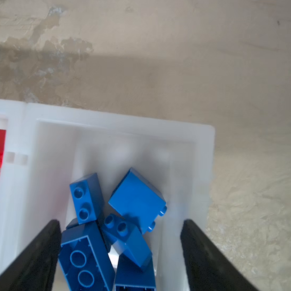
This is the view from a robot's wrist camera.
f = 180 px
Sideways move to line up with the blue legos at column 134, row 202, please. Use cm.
Right by 1.0 cm

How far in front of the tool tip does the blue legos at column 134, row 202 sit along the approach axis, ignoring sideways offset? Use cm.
4.7 cm

